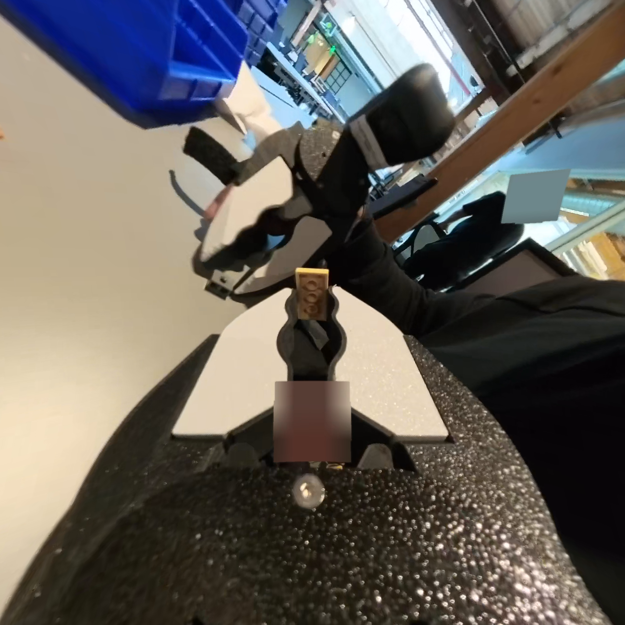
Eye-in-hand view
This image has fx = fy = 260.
Q1. is the point at (x=457, y=48) more distant from the lens than the point at (x=532, y=101)
Options: No | Yes
A1. Yes

Q2. Give me the range from the camera to the point at (x=52, y=73).
Options: 0.19 m | 0.38 m | 0.73 m
A2. 0.19 m

Q3. Where along the depth axis is the point at (x=426, y=8), counting from the camera?
Options: 4.46 m | 7.75 m
A3. 4.46 m

Q4. Under 2.1 m from the camera, the point at (x=442, y=231)?
Options: Yes | No
A4. Yes

Q5. What's the z-distance of the point at (x=609, y=188) from the camera?
Options: 5.54 m | 8.94 m | 3.43 m
A5. 3.43 m

Q6. I'd like the distance from the camera to the point at (x=125, y=407).
Options: 0.03 m | 0.05 m | 0.11 m | 0.01 m
A6. 0.11 m

